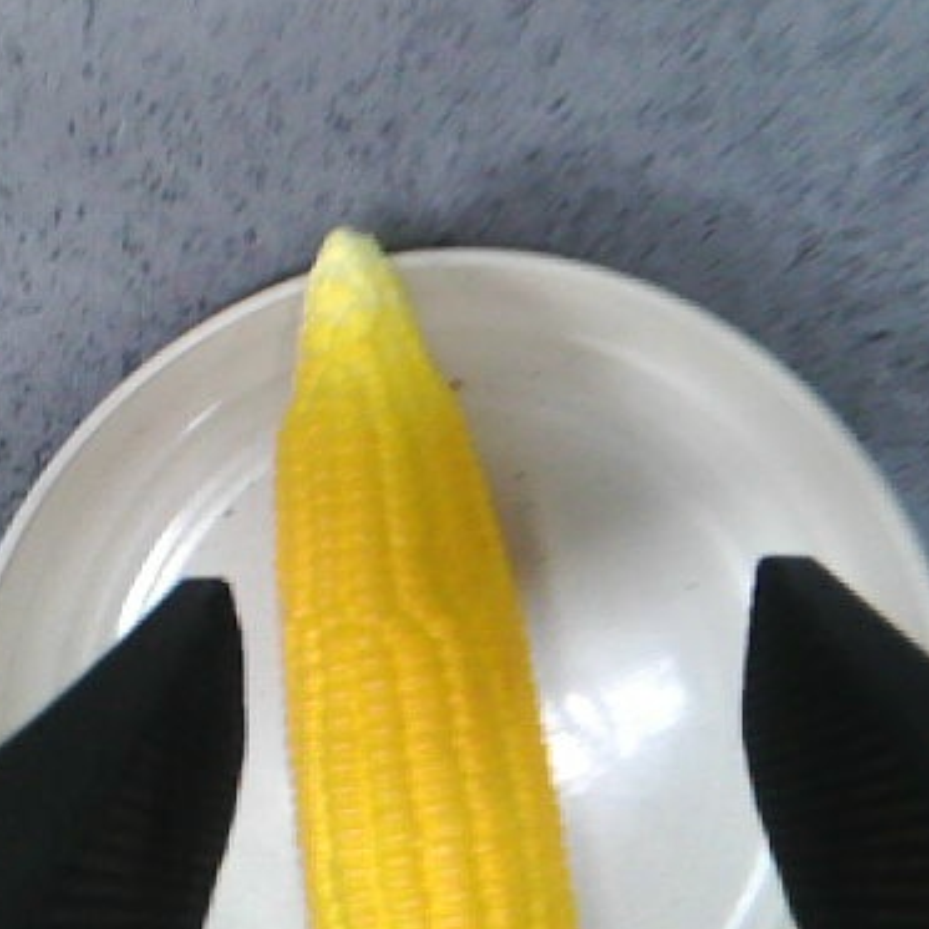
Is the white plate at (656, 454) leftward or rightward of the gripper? Should be right.
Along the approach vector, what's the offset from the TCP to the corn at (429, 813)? Around 6.3 centimeters forward.
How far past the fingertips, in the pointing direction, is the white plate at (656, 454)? 13.3 centimeters from the fingertips.
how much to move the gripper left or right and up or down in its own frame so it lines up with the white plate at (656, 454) It's 3.7 centimeters right and 4.6 centimeters down.
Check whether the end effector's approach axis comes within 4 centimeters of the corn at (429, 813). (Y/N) N
